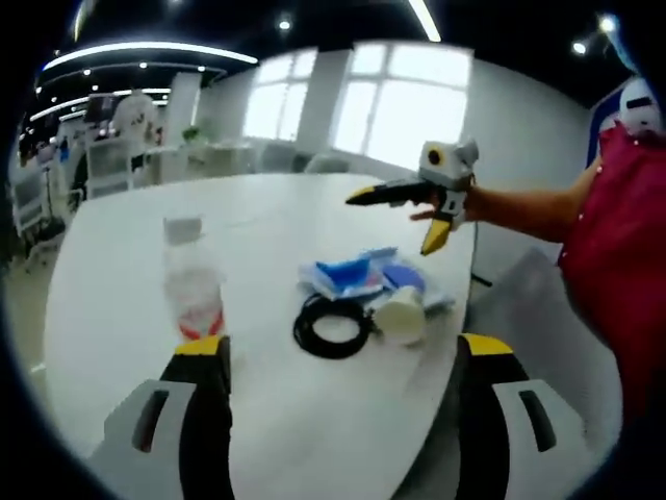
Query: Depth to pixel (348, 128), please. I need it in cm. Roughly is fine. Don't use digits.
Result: Two hundred seventy-one centimetres
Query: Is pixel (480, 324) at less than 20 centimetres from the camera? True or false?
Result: False
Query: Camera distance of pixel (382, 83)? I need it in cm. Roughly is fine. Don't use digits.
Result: Two hundred twenty-seven centimetres
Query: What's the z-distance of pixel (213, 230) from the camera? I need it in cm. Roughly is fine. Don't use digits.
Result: Forty-eight centimetres
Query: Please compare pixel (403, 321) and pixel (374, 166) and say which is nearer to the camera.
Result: Pixel (403, 321)
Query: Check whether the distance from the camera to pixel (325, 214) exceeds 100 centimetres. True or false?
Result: False
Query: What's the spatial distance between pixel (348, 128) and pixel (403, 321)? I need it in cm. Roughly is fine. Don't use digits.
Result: Two hundred ninety-five centimetres
